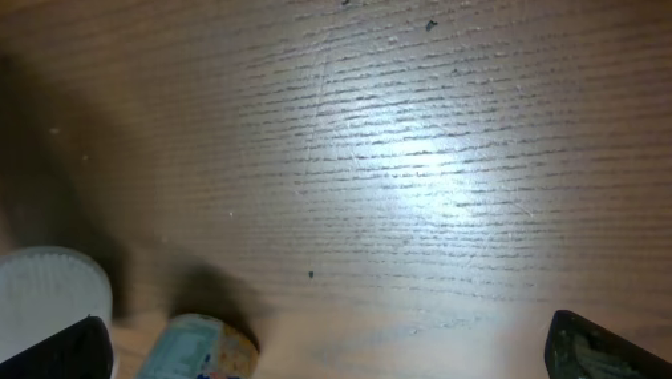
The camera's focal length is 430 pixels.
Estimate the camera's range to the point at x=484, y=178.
167mm

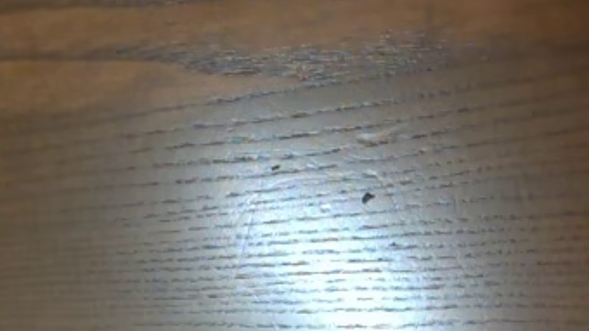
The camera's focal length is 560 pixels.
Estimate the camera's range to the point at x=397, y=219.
169mm

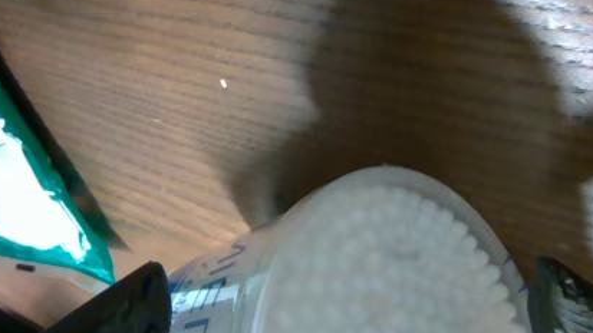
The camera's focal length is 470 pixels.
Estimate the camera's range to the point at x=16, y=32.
162mm

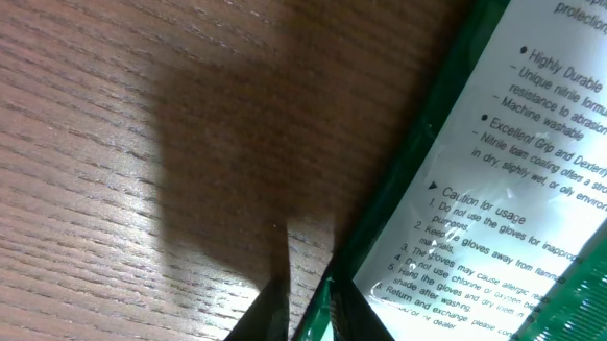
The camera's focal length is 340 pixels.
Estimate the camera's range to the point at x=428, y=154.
80mm

